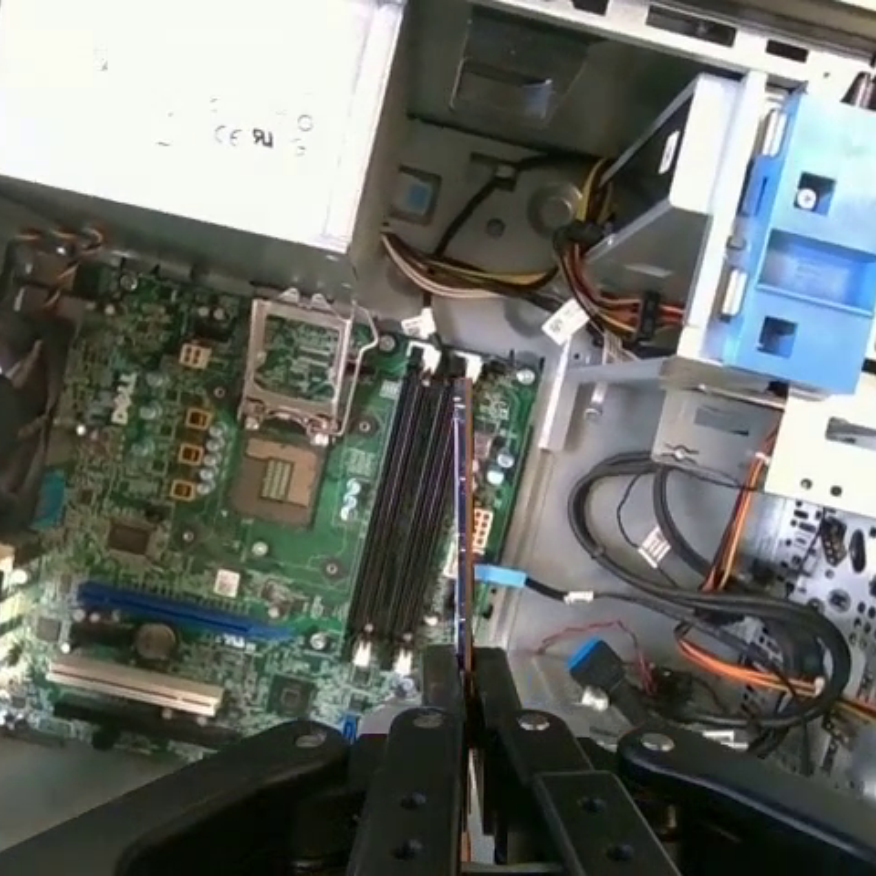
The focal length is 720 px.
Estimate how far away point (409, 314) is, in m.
0.369
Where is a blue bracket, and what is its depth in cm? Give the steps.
Position in the image: (809, 250)
Edges: (777, 376), (848, 106)
Size in the image = √((848 − 777)² + (376 − 106)²) = 279 px
Physical size ≈ 8.1 cm
Depth = focal length × physical size ÷ size in the image = 720 × 8.1 ÷ 279 = 20.9 cm
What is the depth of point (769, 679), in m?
0.313
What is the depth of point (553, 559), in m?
0.388
